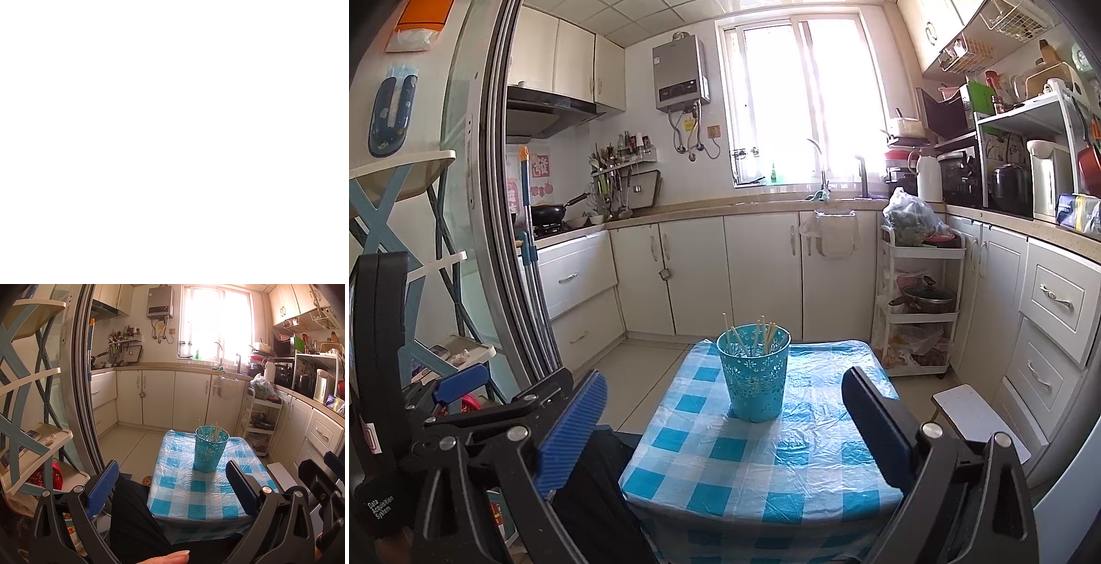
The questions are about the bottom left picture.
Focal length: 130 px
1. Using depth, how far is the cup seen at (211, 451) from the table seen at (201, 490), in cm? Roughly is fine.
Roughly 15 centimeters.
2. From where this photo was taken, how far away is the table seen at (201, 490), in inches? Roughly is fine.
Approximately 16 inches.
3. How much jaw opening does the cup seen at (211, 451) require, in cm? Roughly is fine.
About 11 centimeters, judging by the image.
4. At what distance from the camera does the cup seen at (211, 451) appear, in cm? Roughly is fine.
About 44 centimeters.
